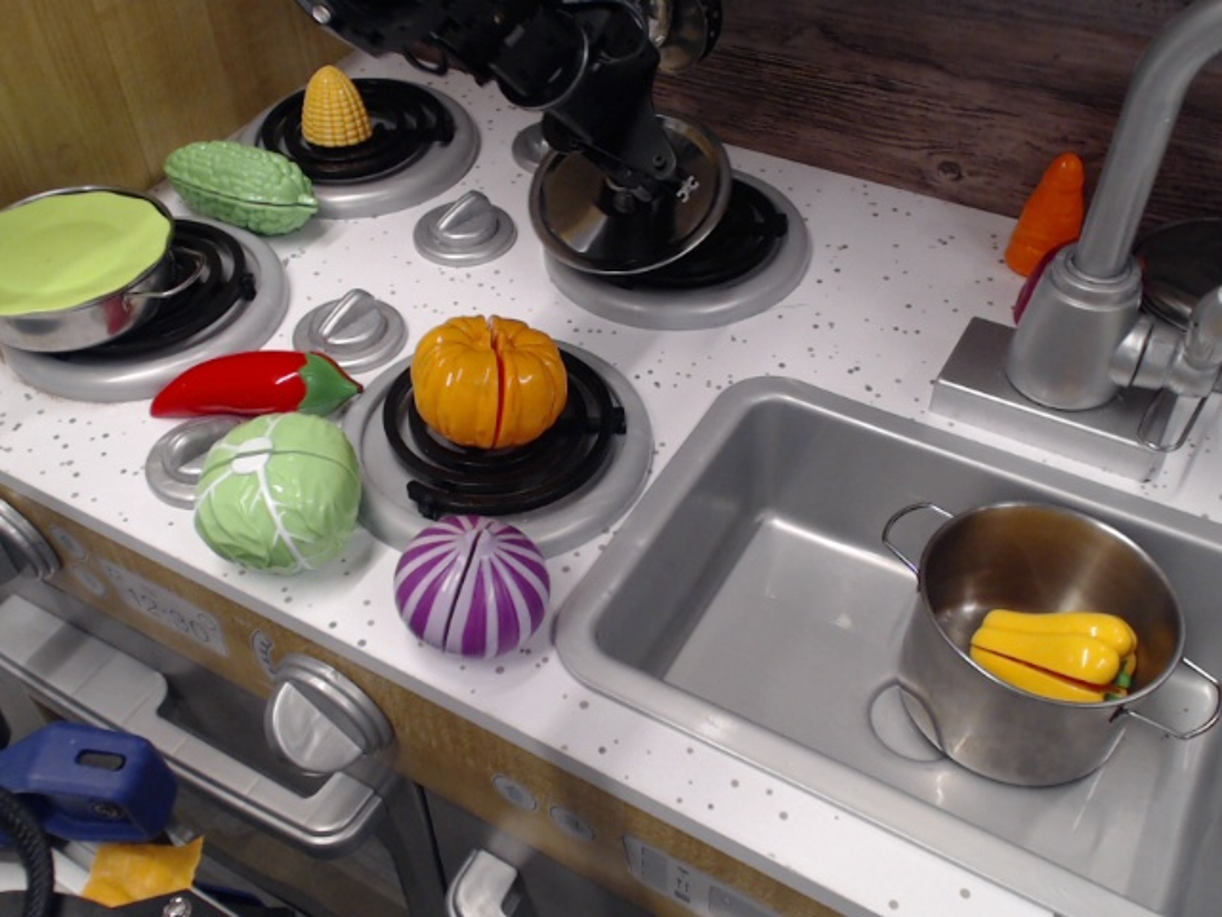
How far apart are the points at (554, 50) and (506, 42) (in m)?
0.03
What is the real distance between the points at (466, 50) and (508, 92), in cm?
2.7
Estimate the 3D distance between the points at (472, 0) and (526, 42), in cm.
4.7
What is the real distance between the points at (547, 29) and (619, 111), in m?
0.07
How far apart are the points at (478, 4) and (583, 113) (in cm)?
9.2
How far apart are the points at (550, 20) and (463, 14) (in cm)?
5.1
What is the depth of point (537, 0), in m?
0.41
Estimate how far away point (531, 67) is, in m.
0.44
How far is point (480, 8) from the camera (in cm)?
38.8
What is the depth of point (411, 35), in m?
0.37
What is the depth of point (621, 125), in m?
0.48
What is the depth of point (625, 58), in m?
0.47
